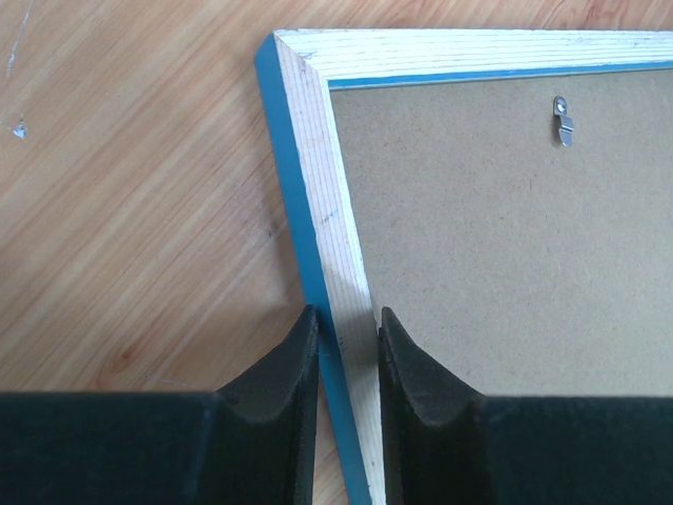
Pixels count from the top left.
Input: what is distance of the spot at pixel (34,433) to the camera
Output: 3.4 centimetres
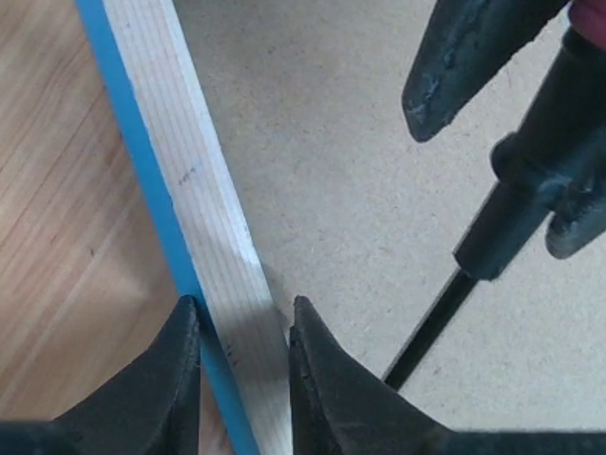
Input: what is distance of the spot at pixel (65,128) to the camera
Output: 14.2 centimetres
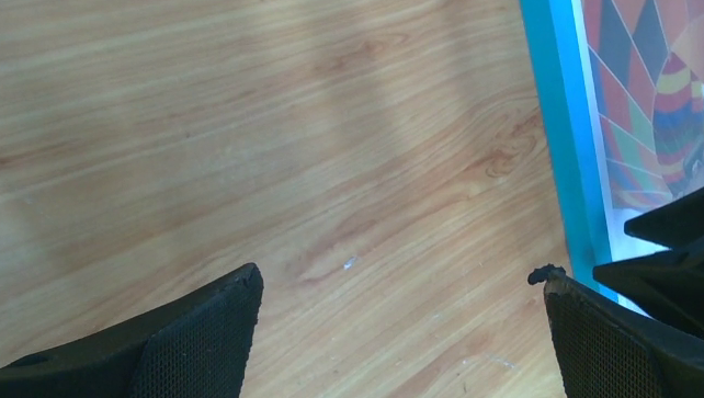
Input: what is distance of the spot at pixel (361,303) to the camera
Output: 23.3 centimetres
